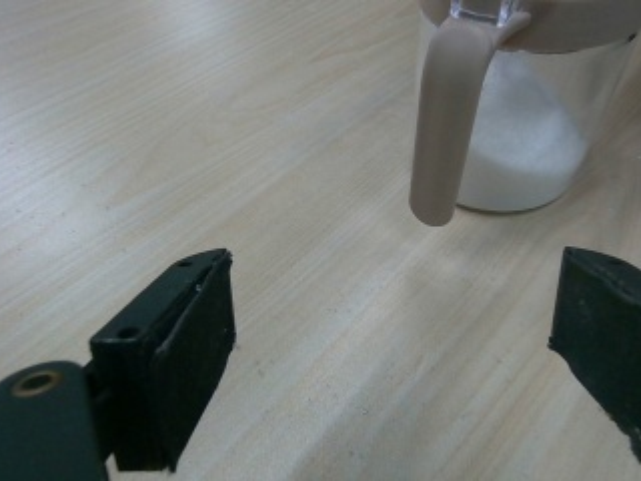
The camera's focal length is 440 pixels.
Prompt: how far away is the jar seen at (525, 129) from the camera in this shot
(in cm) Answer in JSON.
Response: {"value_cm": 15.4}

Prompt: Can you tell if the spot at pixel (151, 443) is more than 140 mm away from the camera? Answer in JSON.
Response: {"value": false}

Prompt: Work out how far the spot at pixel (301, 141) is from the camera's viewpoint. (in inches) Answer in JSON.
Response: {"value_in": 9.3}

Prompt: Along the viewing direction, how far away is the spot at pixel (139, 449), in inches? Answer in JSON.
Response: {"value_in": 2.8}

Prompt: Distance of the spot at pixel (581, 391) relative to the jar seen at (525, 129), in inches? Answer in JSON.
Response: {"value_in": 3.7}

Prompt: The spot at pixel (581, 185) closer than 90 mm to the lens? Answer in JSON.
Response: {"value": false}

